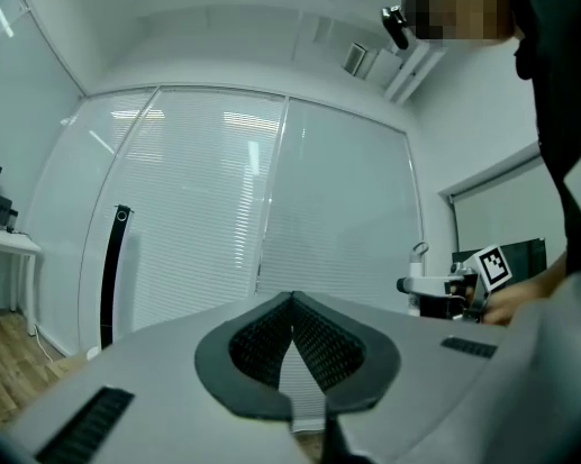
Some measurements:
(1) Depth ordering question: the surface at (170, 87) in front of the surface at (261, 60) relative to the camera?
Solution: yes
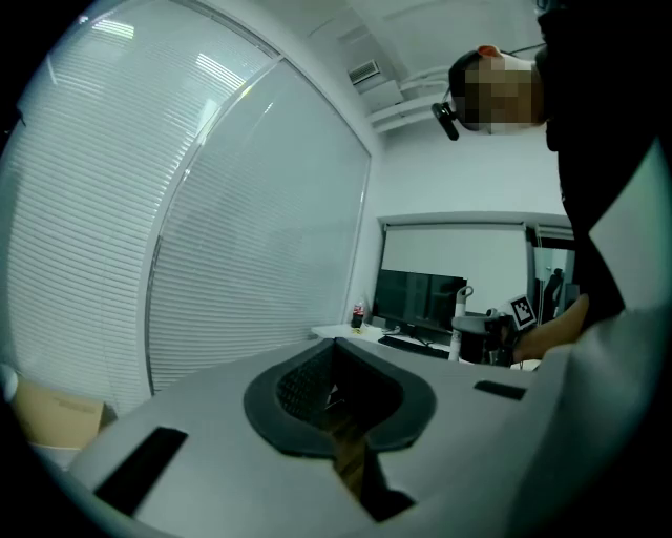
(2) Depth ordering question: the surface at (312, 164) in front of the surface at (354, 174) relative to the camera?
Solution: yes
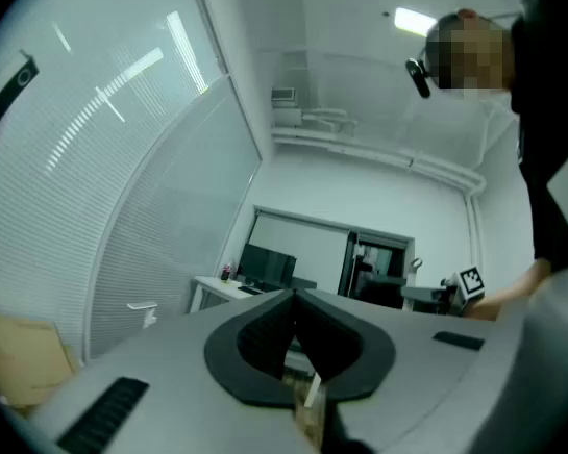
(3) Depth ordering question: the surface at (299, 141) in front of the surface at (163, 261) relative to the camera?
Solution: no
